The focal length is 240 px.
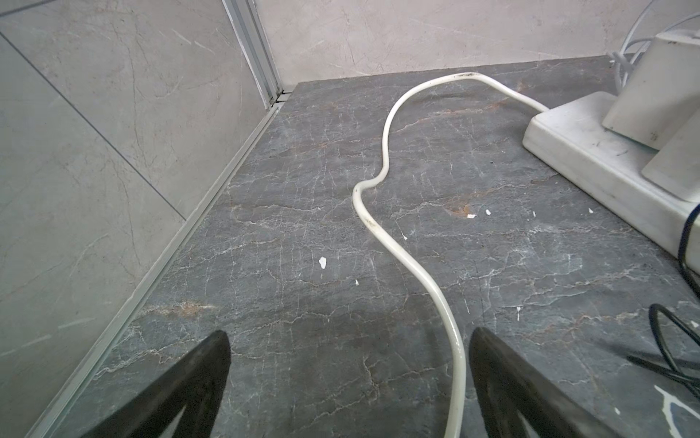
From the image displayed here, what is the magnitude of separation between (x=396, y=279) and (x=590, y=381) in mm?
113

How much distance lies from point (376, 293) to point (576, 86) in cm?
33.6

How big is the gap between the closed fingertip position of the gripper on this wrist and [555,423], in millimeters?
61

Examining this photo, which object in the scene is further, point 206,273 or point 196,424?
point 206,273

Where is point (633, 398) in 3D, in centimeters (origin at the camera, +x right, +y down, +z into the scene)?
(14.3, 9.0, 12.4)

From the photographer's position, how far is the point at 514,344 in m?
0.146

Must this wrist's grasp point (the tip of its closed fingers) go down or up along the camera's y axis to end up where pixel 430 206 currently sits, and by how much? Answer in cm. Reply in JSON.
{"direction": "up", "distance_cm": 5.2}

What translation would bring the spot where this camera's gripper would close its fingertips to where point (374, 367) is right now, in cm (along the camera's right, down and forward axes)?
(1.6, 4.2, 5.8)

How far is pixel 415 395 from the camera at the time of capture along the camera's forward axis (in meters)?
0.140

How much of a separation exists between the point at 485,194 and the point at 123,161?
0.372 m

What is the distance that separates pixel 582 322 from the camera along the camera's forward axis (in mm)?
147

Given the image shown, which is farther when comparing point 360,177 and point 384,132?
point 384,132

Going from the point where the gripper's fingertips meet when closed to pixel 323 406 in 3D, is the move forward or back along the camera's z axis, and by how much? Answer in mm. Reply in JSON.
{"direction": "forward", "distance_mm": 50}

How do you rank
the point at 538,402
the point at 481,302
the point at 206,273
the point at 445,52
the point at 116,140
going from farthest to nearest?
the point at 445,52 → the point at 116,140 → the point at 206,273 → the point at 481,302 → the point at 538,402

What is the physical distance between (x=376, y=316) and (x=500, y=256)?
101 mm

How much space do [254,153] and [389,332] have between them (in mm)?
267

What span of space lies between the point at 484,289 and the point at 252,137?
42.1cm

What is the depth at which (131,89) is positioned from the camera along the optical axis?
26.9 centimetres

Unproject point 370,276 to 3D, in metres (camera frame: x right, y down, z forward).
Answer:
(0.016, 0.050, 0.189)

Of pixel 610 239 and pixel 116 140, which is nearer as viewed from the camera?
pixel 610 239

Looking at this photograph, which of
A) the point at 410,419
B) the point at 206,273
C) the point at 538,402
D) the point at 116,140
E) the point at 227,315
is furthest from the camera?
the point at 116,140

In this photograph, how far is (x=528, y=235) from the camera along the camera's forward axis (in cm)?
18.7

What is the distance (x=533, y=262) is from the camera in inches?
6.85

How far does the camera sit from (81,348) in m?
0.239

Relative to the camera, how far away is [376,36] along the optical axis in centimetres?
39.4

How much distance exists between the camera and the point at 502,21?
1.133ft

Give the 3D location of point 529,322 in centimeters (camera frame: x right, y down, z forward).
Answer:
(11.2, 6.7, 15.2)
